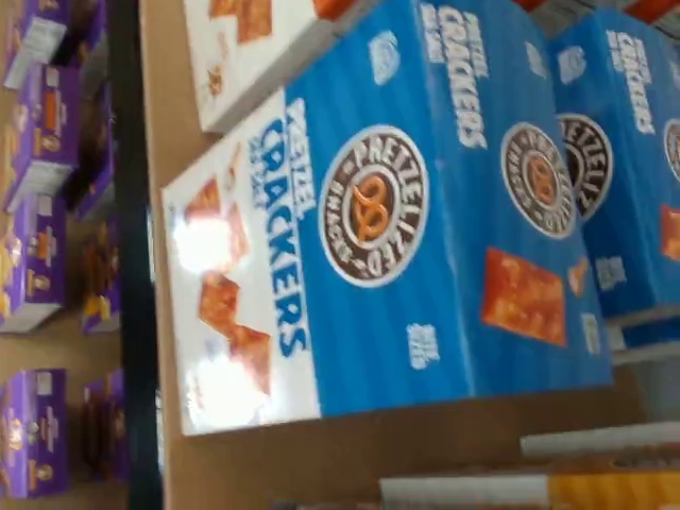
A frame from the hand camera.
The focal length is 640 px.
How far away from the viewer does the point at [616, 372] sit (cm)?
59.6cm from the camera.

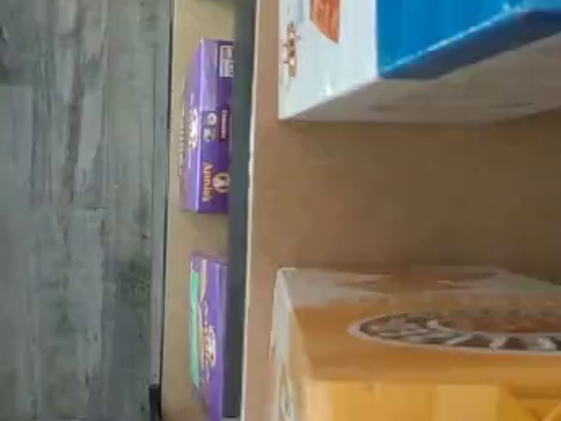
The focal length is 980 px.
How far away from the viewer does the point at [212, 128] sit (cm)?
78.3cm from the camera.

